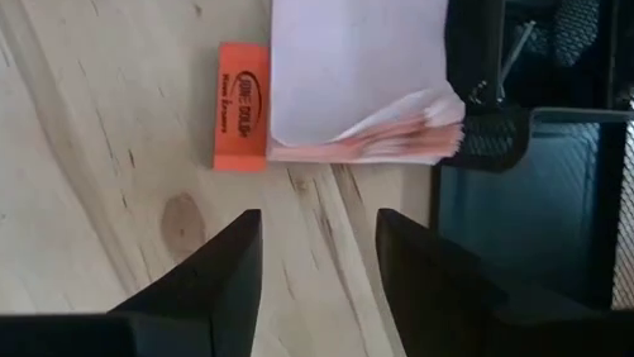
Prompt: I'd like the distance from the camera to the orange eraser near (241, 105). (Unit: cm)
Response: 15.3 cm

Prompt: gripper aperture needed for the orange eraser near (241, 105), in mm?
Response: 18 mm

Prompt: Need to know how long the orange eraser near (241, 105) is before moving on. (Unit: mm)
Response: 47 mm

